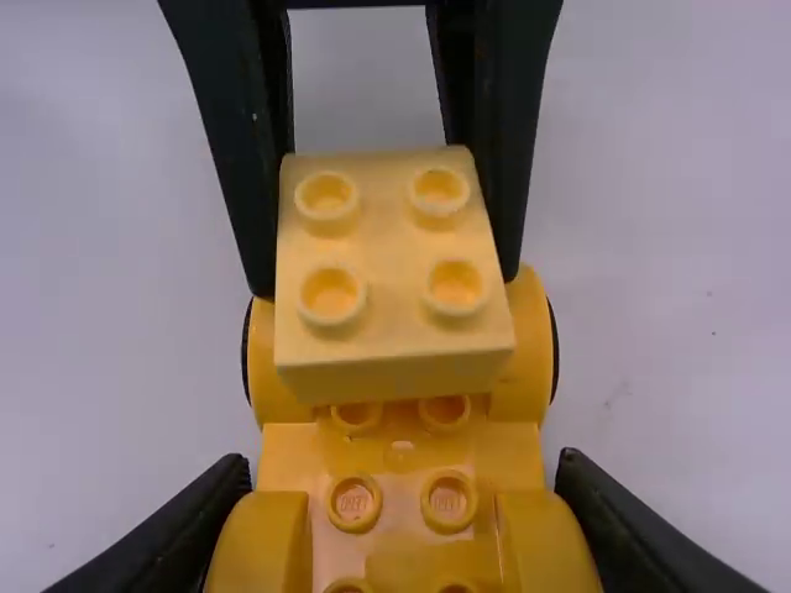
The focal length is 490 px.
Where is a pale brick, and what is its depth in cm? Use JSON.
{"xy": [393, 267], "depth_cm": 7.2}
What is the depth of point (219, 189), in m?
0.15
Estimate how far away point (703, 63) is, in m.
0.18
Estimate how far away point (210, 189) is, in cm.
15.1
